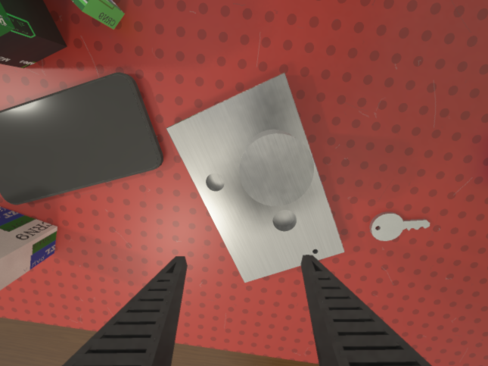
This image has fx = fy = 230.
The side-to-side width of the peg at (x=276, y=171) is 4cm.
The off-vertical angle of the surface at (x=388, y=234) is 90 deg.
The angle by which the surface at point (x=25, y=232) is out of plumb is 0 deg.
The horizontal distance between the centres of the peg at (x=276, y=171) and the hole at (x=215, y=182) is 5cm.
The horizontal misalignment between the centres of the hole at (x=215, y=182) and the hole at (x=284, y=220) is 6cm.
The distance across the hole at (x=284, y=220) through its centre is 2cm.
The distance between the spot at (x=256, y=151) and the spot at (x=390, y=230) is 14cm.
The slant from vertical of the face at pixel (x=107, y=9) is 0 deg.
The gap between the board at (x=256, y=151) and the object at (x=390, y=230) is 3cm.
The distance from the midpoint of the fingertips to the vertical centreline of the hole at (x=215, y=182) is 4cm.
